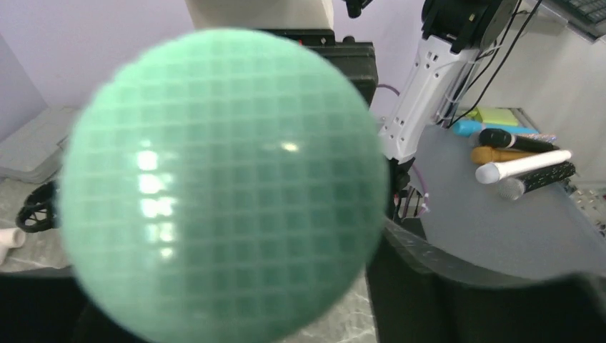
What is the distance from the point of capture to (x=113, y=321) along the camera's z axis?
65 millimetres

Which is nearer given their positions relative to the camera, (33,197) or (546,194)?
(33,197)

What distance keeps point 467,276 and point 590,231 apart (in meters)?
0.811

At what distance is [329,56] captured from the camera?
130 mm

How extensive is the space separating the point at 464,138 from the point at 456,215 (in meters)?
0.271

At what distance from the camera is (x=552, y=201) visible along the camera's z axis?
2.240 ft

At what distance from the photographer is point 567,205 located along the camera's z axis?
67.8 centimetres

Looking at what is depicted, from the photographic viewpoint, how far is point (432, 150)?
76.7 cm

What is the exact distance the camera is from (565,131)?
0.996 meters

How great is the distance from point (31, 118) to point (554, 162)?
121.0 centimetres

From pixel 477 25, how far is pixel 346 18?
0.344 metres

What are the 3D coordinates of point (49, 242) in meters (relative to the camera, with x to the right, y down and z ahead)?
(-0.445, 0.122, 0.538)

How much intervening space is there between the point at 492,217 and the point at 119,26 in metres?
0.865

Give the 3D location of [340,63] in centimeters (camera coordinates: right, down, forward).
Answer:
(1.6, -4.6, 12.8)

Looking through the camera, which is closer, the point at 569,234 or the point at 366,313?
the point at 366,313

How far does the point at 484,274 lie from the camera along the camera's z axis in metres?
0.069

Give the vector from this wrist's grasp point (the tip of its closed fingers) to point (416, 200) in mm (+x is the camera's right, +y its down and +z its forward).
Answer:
(249, 40, 503)

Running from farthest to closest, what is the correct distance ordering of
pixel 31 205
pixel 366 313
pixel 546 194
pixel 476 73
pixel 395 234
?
pixel 476 73
pixel 546 194
pixel 366 313
pixel 31 205
pixel 395 234

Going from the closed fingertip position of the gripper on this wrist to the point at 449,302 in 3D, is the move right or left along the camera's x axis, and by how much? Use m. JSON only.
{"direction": "right", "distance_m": 0.035}

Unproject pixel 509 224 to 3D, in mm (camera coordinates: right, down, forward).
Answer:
(429, 104, 631)

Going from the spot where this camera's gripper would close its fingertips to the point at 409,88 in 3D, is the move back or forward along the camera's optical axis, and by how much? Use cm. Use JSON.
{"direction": "forward", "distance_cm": 30.0}

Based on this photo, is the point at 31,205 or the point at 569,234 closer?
the point at 31,205

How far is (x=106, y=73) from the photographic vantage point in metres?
0.697

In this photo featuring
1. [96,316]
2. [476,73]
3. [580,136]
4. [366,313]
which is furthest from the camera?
[580,136]

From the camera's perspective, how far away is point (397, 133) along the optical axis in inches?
19.10

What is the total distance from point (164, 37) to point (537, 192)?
35.13 inches

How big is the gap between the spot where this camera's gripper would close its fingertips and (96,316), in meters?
0.096
